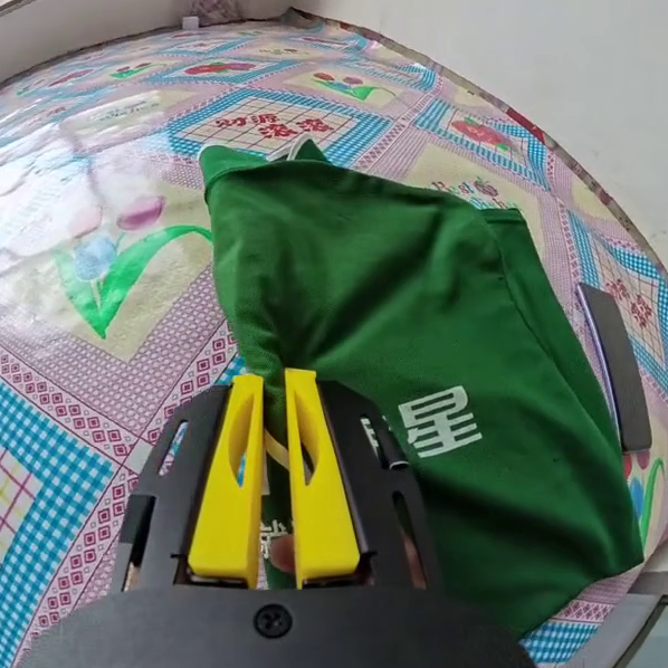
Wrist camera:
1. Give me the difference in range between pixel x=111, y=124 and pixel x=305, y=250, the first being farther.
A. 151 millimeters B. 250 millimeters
A
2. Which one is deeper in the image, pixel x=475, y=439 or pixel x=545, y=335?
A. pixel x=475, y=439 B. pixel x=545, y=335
B
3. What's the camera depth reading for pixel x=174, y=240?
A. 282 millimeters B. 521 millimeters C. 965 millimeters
A
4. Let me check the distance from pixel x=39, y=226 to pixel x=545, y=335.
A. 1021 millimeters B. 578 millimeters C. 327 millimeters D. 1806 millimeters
B
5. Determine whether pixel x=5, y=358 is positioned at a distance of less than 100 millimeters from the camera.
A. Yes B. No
B
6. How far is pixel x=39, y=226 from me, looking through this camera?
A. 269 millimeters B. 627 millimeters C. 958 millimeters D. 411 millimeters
A
